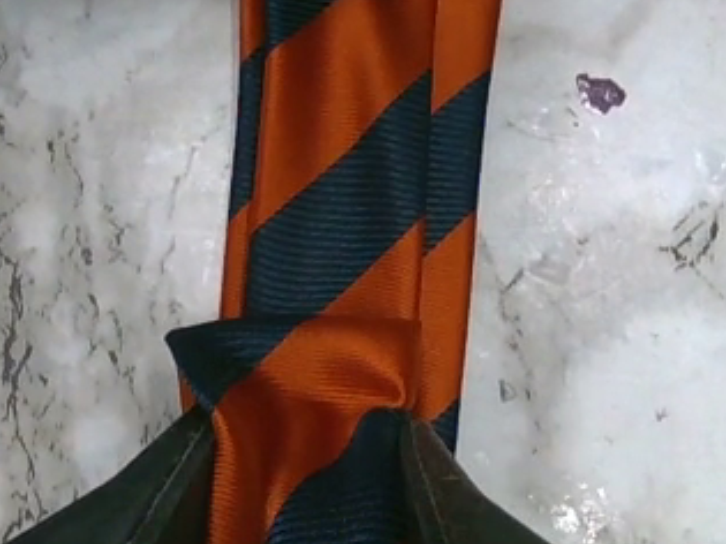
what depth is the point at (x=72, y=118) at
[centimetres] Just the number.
17.1
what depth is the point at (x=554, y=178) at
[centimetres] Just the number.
17.4
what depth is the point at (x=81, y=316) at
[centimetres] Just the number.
16.4
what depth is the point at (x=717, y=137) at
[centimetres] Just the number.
17.8
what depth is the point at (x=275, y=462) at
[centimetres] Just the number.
13.5
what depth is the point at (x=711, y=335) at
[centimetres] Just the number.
17.1
